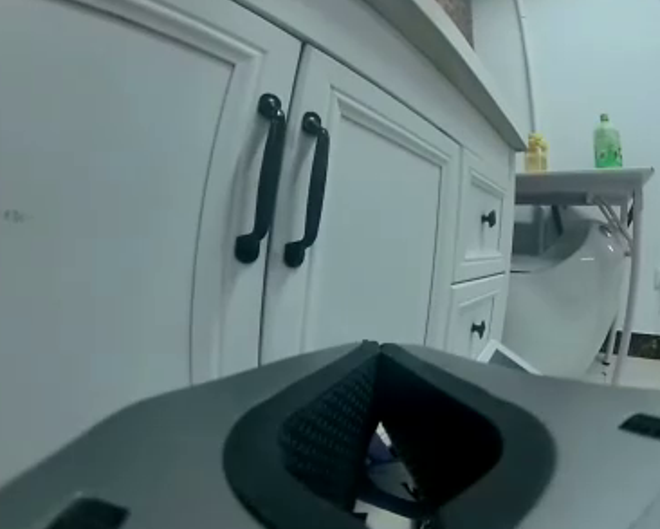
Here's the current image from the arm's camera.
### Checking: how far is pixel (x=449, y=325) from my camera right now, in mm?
Looks like 409 millimetres.

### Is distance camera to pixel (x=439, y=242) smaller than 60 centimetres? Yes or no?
yes

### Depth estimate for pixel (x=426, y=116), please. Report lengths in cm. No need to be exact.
Depth: 31 centimetres.

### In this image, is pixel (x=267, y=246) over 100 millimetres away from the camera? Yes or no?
yes

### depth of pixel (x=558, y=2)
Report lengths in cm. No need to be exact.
The camera is 88 centimetres from pixel (x=558, y=2).

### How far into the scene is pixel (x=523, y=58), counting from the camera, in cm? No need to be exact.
I'd estimate 115 centimetres.

